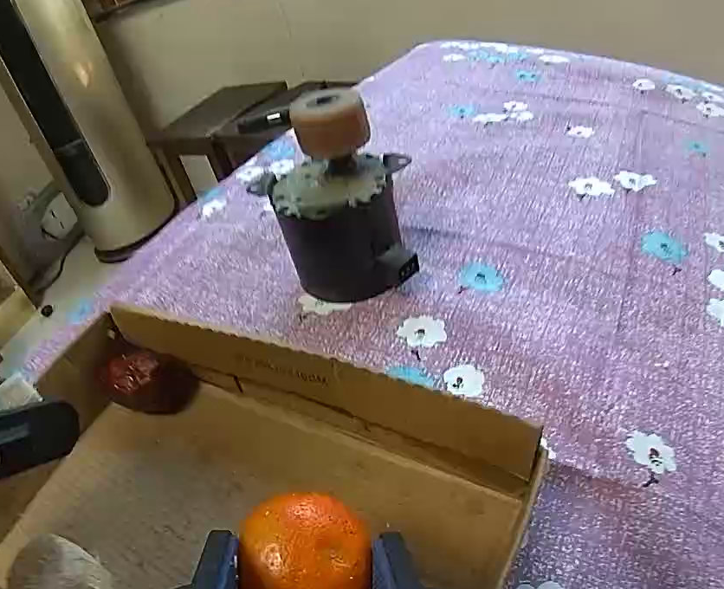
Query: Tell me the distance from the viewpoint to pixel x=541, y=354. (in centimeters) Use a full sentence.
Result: In this image, the depth of pixel x=541, y=354 is roughly 21.1 centimeters.
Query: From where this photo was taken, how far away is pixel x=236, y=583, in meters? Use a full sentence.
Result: From the viewpoint of this photo, pixel x=236, y=583 is 0.101 meters away.
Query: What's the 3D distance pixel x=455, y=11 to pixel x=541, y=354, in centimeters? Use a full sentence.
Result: The 3D distance between pixel x=455, y=11 and pixel x=541, y=354 comes to 112.8 centimeters.
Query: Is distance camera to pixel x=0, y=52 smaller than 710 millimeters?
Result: no
